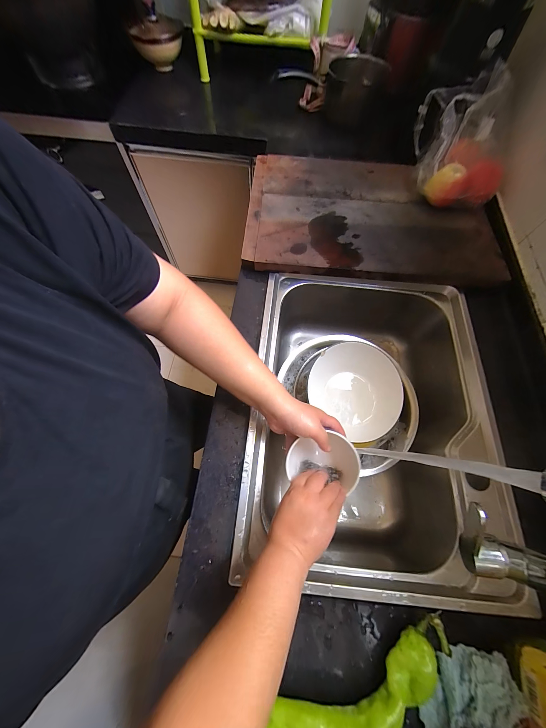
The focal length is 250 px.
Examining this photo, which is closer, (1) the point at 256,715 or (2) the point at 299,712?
(1) the point at 256,715

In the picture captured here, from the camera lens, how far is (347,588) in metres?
0.349

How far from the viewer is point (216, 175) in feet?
3.165

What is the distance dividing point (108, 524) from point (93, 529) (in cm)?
1.2

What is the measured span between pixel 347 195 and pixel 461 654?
2.841ft

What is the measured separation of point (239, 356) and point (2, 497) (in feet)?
0.797

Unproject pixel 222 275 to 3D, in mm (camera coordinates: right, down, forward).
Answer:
(-282, -495, 1419)

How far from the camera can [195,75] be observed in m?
0.931

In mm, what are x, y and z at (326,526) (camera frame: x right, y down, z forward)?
(67, 203, 317)

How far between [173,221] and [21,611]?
142.7 centimetres

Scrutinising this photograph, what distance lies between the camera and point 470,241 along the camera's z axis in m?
0.578

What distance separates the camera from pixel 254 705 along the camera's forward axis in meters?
0.192

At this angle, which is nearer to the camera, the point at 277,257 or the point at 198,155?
the point at 277,257

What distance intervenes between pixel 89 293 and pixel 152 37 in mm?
1359

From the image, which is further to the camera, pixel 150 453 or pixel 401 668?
pixel 401 668

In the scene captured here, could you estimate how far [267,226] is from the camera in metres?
0.585

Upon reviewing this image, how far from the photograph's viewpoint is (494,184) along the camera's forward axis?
595mm

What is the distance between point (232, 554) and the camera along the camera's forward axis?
1.185 feet

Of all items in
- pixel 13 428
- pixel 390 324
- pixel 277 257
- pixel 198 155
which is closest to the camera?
pixel 13 428

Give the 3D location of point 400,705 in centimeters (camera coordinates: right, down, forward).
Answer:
(14.4, 38.5, 28.6)

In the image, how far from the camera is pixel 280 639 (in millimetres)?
232

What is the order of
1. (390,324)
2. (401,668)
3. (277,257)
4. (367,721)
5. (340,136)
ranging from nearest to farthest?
1. (367,721)
2. (401,668)
3. (277,257)
4. (390,324)
5. (340,136)

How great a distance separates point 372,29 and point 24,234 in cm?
122.4
